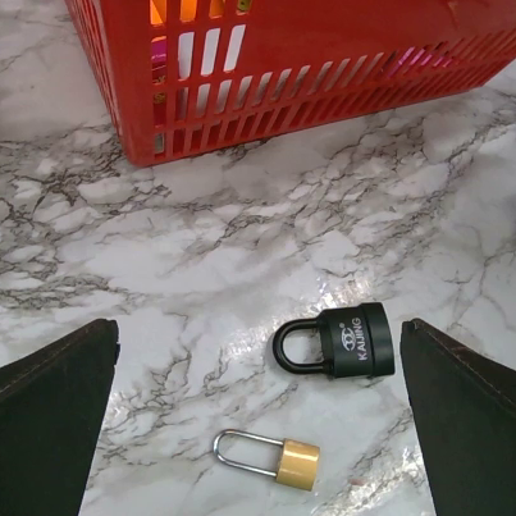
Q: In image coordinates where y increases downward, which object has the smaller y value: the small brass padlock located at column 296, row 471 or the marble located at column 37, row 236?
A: the marble
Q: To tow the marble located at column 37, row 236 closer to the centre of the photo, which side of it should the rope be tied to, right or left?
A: right
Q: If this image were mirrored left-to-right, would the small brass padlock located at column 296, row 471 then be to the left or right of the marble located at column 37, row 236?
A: left
